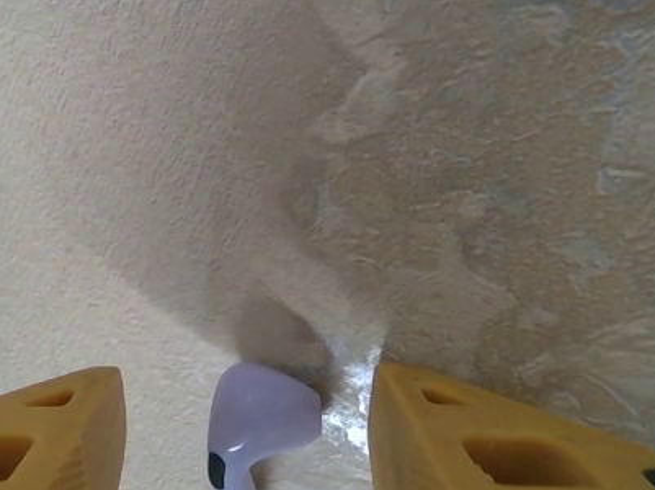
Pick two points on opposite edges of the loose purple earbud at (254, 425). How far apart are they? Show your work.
Real size ≈ 1.9 cm
Endpoints: (211, 484), (290, 378)
Size in the image = √((290 - 211)² + (484 - 378)²) = 132 px
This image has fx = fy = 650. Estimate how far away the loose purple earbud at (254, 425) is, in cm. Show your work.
Distance from the camera = focal length · real size / size in the image = 650 · 1.9 / 132 = 9.4 cm
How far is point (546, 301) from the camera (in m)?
0.08
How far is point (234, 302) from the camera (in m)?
0.10
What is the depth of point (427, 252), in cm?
8.5
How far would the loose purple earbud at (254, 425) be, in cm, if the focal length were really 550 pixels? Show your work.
Distance from the camera = focal length · real size / size in the image = 550 · 1.9 / 132 = 7.9 cm
